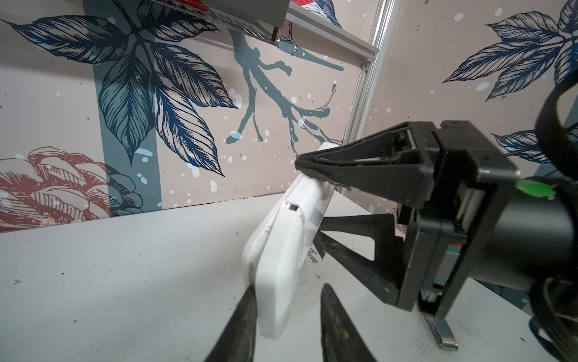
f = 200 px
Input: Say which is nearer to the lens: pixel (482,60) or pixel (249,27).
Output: Pixel (249,27)
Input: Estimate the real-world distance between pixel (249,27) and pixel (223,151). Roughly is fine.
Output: 0.27 meters
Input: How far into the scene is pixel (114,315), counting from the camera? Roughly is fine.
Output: 0.23 meters
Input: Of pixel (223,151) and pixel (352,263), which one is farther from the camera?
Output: Pixel (223,151)
